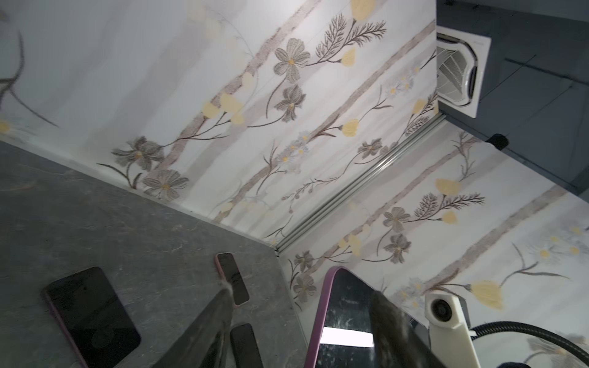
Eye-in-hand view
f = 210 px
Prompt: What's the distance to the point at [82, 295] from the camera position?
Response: It's 0.313 m away.

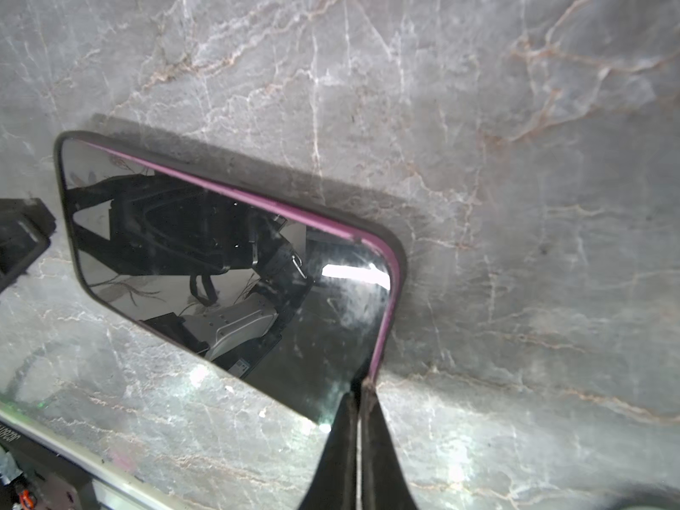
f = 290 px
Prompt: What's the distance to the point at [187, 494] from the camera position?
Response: It's 0.198 m away.

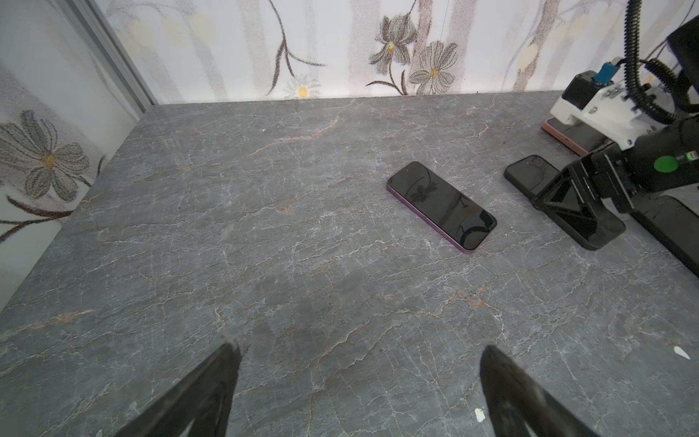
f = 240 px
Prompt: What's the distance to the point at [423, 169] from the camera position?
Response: It's 0.366 m away.

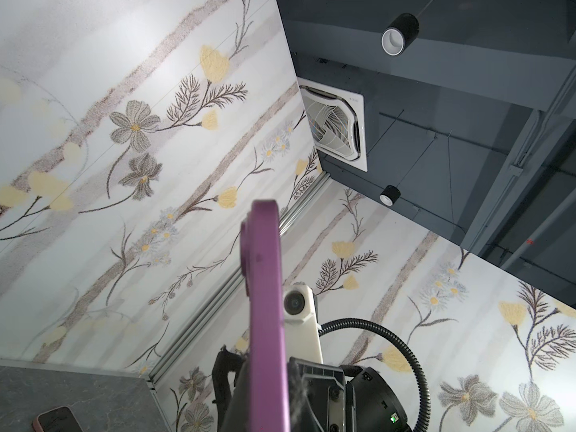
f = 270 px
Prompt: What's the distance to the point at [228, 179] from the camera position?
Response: It's 0.784 m away.

